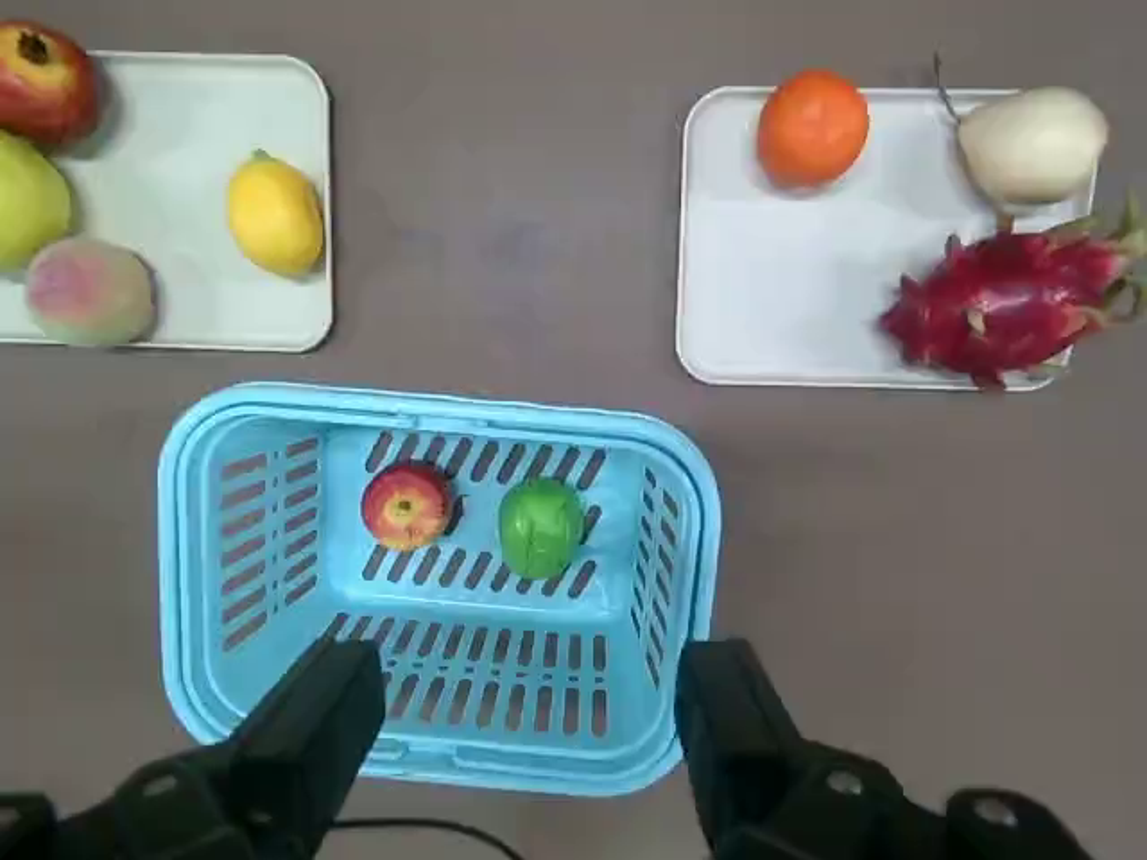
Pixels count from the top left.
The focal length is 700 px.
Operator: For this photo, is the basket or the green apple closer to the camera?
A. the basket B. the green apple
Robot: A
